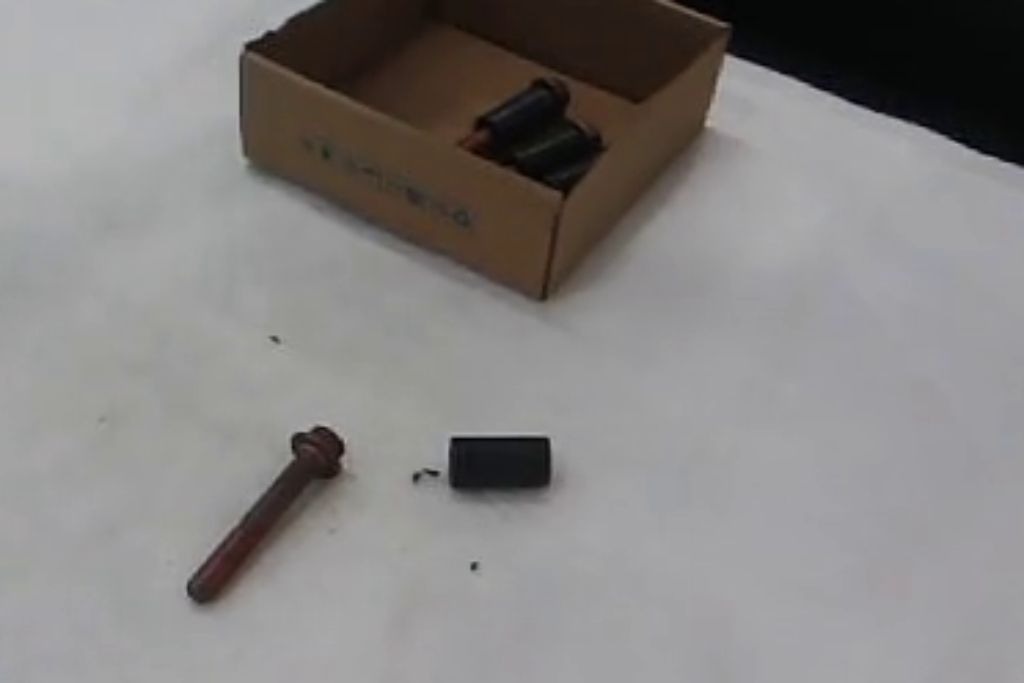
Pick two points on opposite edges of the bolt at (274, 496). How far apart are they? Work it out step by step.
Actual size ≈ 7.4 cm
Edges: (188, 585), (336, 433)
Size in the image = √((336 - 188)² + (585 - 433)²) = 212 px
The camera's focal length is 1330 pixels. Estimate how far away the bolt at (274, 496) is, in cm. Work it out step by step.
Depth = focal length × actual size / size in the image = 1330 × 7.4 / 212 = 46.4 cm
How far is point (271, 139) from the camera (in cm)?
56.4
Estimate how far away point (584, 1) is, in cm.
60.5
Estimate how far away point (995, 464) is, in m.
0.494
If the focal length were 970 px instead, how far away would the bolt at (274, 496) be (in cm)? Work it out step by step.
Depth = focal length × actual size / size in the image = 970 × 7.4 / 212 = 33.9 cm
